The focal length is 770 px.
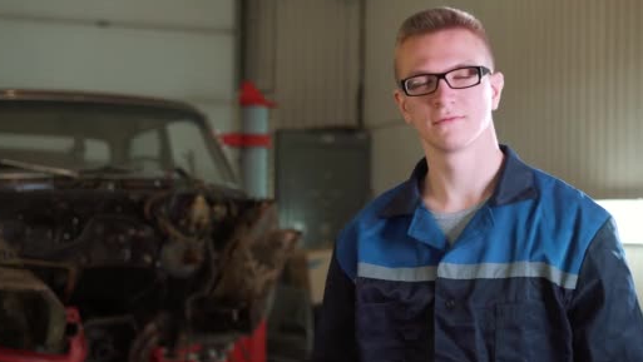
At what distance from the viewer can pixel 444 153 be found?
57.7 inches

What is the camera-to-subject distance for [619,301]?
1.30 metres

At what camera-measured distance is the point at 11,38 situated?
817cm

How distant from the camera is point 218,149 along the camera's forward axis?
15.5 ft

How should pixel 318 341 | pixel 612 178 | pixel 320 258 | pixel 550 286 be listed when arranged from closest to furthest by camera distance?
pixel 550 286
pixel 318 341
pixel 612 178
pixel 320 258

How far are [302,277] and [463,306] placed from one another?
211 inches

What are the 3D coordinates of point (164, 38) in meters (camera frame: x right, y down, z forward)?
(-1.74, -1.59, 8.65)

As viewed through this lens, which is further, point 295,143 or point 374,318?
point 295,143

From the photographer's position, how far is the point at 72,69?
27.3 feet

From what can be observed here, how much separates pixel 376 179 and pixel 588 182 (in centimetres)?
417

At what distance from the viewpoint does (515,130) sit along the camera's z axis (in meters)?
3.24

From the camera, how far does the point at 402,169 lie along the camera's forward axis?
4.91 meters

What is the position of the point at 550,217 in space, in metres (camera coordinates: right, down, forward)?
(0.42, 0.07, 1.39)

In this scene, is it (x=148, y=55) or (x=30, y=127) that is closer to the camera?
(x=30, y=127)

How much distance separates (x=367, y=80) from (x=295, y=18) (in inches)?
78.9

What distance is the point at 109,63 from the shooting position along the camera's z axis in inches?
333

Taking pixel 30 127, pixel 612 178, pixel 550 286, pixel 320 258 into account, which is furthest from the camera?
pixel 320 258

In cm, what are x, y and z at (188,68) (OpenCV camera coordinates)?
(-149, -127, 872)

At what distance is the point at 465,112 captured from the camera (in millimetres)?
1423

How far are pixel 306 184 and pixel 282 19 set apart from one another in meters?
2.15

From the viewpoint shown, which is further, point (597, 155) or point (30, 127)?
point (30, 127)

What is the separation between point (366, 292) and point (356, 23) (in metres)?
5.98

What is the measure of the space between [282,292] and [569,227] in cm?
529
